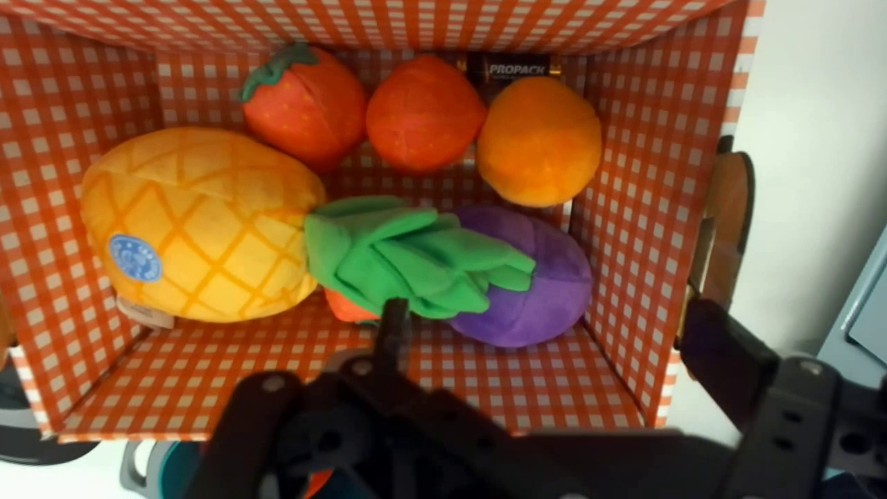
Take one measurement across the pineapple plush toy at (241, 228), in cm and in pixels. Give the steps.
True size ≈ 17.3 cm
Opposite edges: (83, 213), (526, 255)
Size in pixels = √((526 − 83)² + (255 − 213)²) = 445 px
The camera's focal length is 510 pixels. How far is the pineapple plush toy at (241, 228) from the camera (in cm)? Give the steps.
Depth = focal length × true size ÷ size in pixels = 510 × 17.3 ÷ 445 = 19.8 cm
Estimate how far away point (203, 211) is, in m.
0.184
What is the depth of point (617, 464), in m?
0.088
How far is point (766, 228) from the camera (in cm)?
28.8
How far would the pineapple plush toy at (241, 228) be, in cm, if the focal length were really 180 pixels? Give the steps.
Depth = focal length × true size ÷ size in pixels = 180 × 17.3 ÷ 445 = 7.0 cm
